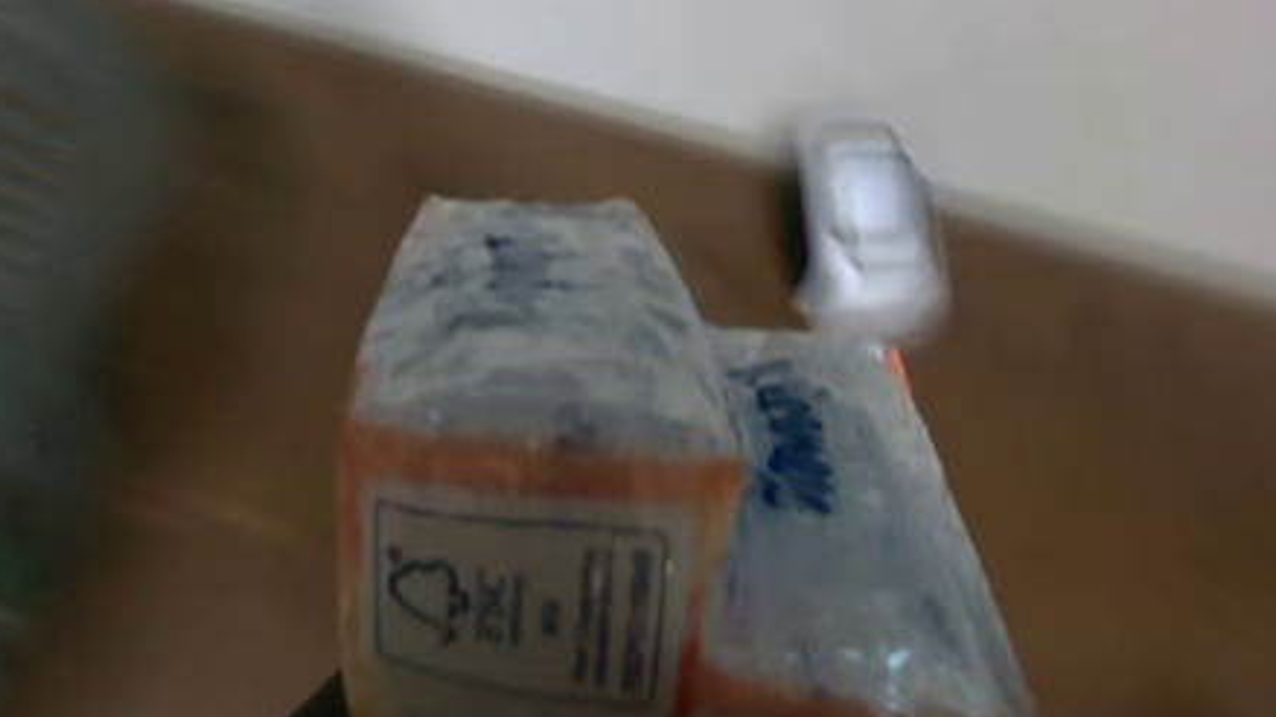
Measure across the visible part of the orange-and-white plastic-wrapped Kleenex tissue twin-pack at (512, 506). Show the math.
True span ≈ 2.6 cm
Endpoints: (339, 504), (735, 510)
Span in pixels = sqrt((735 - 339)^2 + (510 - 504)^2) = 396 px
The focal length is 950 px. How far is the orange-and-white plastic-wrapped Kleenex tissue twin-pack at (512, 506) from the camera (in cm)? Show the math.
Distance from the camera = focal length * true span / span in pixels = 950 * 2.6 / 396 = 6.2 cm
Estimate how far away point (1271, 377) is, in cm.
82.2
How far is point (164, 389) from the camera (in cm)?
52.7
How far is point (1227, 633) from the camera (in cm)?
67.0
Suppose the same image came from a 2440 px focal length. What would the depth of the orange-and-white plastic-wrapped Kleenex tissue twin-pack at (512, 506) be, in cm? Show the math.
Distance from the camera = focal length * true span / span in pixels = 2440 * 2.6 / 396 = 16.0 cm
